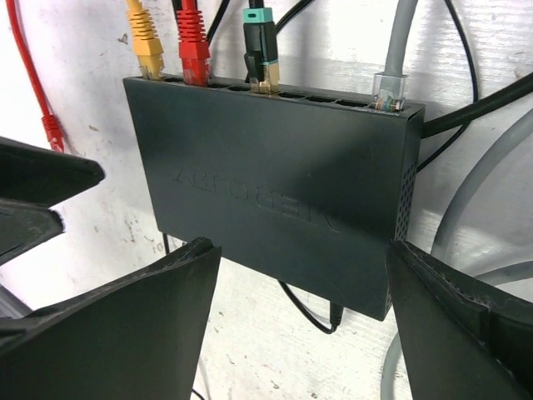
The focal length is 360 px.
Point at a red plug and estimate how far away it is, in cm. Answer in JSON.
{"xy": [194, 50], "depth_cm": 17.2}
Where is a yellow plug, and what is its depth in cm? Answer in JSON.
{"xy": [147, 47], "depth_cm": 18.6}
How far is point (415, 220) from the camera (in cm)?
17.5
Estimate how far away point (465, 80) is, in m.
0.143
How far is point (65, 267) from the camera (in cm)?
43.3
